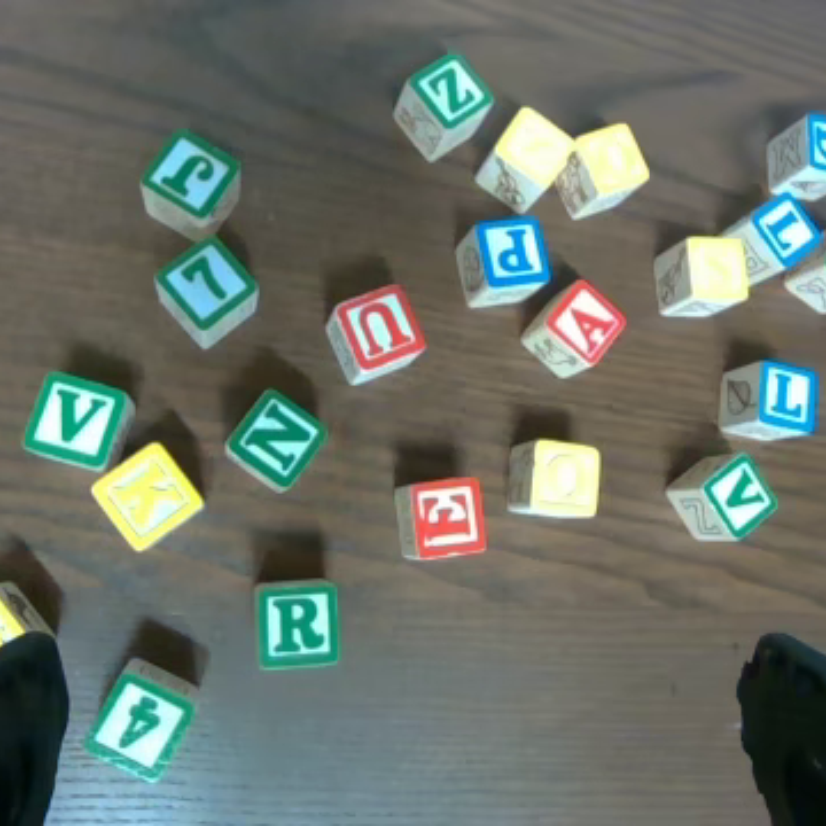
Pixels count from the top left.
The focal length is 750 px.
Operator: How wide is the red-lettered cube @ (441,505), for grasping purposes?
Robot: 34 mm
